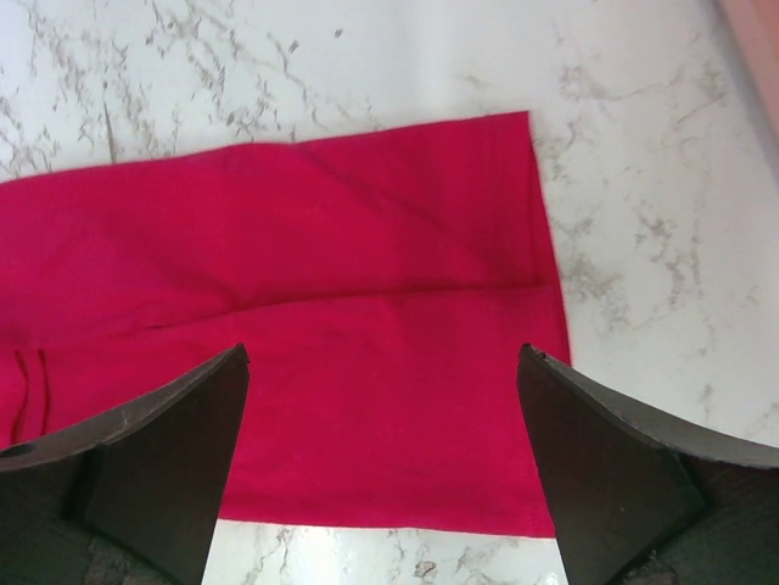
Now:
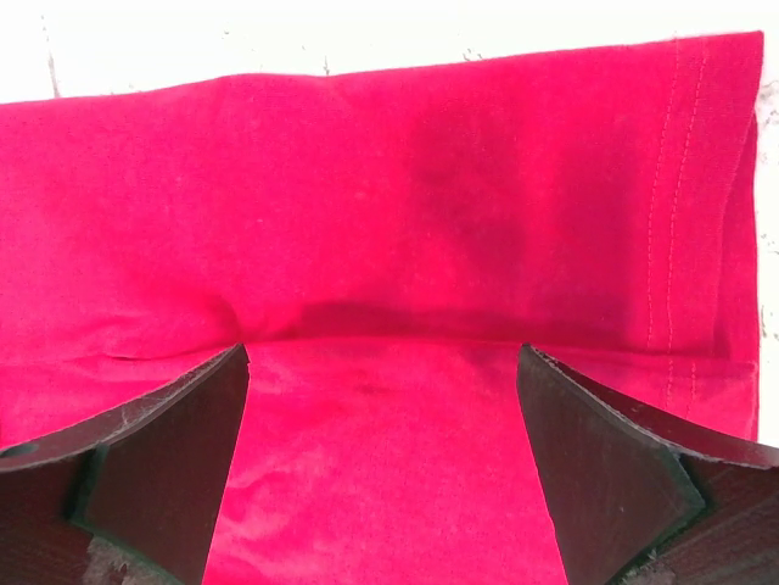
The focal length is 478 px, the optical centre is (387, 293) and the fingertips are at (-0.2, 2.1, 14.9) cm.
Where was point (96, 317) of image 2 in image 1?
[139, 301]
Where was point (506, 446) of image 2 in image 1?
[421, 365]
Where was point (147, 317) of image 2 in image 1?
[175, 298]
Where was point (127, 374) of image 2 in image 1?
[161, 338]
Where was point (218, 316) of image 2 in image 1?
[224, 294]
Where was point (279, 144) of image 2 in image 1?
[264, 184]
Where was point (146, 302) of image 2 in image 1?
[174, 288]
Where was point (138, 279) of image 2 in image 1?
[169, 273]
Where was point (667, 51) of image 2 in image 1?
[483, 123]
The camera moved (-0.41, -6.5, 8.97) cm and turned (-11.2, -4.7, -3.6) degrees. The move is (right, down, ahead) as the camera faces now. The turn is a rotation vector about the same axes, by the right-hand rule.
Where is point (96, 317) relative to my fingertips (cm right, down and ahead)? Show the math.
In image 1: (139, 301)
Lens distortion: small
Without the rotation = (139, 301) rotated by (11.2, 4.7, 3.6) degrees = (186, 194)
Shift in y = 194 - 317 = -123 px
Pixels from centre = 194 - 293 = -99 px
Depth = (focal length * move down - pixels from centre * move ahead) / shift = (478 * (-6.5) - (-99) * 8.97) / (-123) = (-3107 - (-888.03)) / (-123) = -2218.97 / (-123) = 18.0 cm
Right of the camera = (x - centre x) * depth / focal length = (96 - 387) * 18.0 / 478 = -11.0 cm
Down from the camera = (y - centre y) * depth / focal length = (317 - 293) * 18.0 / 478 = 0.9 cm
Offset = (right, down, depth) - fingertips = (-11.0, 0.9, 18.0) - (-0.2, 2.1, 14.9) = (-10.8, -1.2, 3.1) cm
Between the fingers? no
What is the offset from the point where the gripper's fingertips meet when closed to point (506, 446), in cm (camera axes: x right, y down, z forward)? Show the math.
In image 1: (421, 365)
Lens distortion: small
Without the rotation = (421, 365) rotated by (11.2, 4.7, 3.6) degrees = (459, 274)
Shift in y = 274 - 446 = -172 px
Pixels from centre = 274 - 293 = -19 px
Depth = (focal length * move down - pixels from centre * move ahead) / shift = (478 * (-6.5) - (-19) * 8.97) / (-172) = (-3107 - (-170.43)) / (-172) = -2936.57 / (-172) = 17.1 cm
Right of the camera = (x - centre x) * depth / focal length = (506 - 387) * 17.1 / 478 = 4.3 cm
Down from the camera = (y - centre y) * depth / focal length = (446 - 293) * 17.1 / 478 = 5.5 cm
Offset = (right, down, depth) - fingertips = (4.3, 5.5, 17.1) - (-0.2, 2.1, 14.9) = (4.5, 3.4, 2.2) cm
Between the fingers? no
